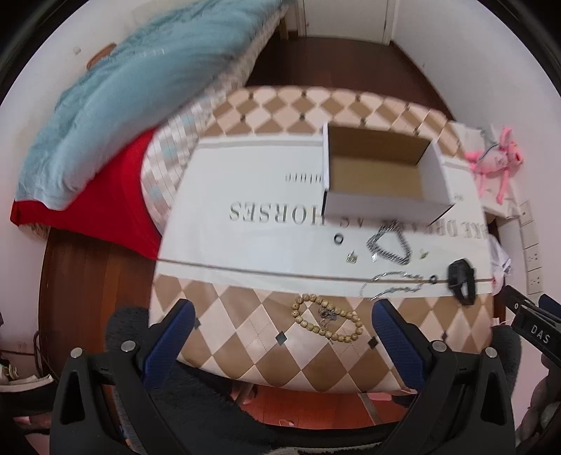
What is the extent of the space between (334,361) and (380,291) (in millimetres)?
108

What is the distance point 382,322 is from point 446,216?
295mm

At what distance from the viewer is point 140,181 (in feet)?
1.070

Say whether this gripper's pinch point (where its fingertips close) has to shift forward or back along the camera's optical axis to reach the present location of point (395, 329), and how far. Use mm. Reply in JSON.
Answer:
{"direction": "back", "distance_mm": 48}

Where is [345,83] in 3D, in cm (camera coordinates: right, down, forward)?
(39.8, -96.9, 104.9)

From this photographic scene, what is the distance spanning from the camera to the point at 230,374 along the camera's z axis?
239 mm

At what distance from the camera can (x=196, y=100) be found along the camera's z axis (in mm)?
402

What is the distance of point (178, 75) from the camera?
12.43 inches

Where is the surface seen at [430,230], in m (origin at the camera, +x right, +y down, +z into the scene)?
(0.226, -0.011, 0.274)

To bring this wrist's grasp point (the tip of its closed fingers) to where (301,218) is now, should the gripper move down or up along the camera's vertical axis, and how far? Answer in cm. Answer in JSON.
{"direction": "up", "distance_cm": 6.2}

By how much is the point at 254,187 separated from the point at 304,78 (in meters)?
1.224

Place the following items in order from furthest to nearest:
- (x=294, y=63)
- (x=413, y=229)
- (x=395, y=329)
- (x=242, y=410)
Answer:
(x=294, y=63) > (x=413, y=229) > (x=242, y=410) > (x=395, y=329)

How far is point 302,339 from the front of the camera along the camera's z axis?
0.247 metres

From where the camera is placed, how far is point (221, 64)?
404 millimetres

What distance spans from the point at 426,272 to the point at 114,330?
48.3 centimetres

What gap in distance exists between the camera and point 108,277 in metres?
0.779

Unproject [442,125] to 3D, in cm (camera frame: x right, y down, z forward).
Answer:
(36.8, -25.9, 34.2)

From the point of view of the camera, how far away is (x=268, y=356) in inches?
9.58

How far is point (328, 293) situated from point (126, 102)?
48.3 centimetres

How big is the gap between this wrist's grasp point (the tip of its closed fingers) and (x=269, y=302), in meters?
0.145

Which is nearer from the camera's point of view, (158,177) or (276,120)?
(158,177)

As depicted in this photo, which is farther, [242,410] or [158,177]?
[158,177]

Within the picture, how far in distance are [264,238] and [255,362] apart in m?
0.167

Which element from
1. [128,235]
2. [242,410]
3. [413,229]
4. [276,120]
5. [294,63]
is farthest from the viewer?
[294,63]

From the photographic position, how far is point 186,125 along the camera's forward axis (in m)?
0.372

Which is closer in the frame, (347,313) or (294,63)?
(347,313)

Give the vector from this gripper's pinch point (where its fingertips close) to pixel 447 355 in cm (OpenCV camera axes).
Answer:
(6.4, 1.1, -7.5)
